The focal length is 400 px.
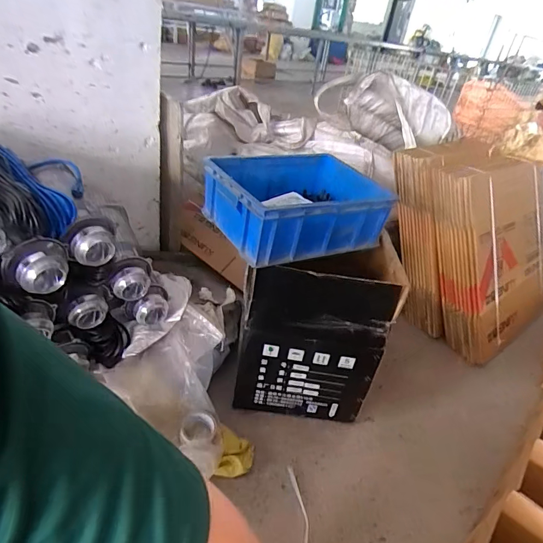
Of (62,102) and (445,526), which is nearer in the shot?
(445,526)

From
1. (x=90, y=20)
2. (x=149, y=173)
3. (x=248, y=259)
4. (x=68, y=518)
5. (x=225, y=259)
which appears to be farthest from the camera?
(x=225, y=259)

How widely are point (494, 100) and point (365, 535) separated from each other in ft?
6.927

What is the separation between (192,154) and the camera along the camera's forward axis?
168.3cm

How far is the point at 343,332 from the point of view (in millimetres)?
933

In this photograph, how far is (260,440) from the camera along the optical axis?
1031 mm

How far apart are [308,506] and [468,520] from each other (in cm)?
38.1

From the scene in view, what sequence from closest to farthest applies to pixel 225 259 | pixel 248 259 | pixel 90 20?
pixel 248 259, pixel 90 20, pixel 225 259

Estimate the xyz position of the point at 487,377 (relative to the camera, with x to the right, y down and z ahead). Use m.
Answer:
(0.732, 0.361, 1.348)

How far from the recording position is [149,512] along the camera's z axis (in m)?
0.232

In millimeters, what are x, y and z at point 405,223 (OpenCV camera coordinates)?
(480, -172, 1426)

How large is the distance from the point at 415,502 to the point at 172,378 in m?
0.671

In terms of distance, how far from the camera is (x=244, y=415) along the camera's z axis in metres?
1.085

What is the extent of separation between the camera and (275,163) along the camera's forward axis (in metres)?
1.062

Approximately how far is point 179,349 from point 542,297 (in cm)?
158.4

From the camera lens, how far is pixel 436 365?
1.374 m

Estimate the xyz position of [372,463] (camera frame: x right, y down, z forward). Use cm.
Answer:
(26.3, 49.8, 103.0)

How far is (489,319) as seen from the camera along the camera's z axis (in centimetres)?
137.6

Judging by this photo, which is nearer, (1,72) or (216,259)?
(1,72)

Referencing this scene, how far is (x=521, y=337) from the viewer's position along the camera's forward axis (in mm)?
1542

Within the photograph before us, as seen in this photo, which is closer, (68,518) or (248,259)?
(68,518)

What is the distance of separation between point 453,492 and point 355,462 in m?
0.249

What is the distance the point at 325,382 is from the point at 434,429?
1.309 feet
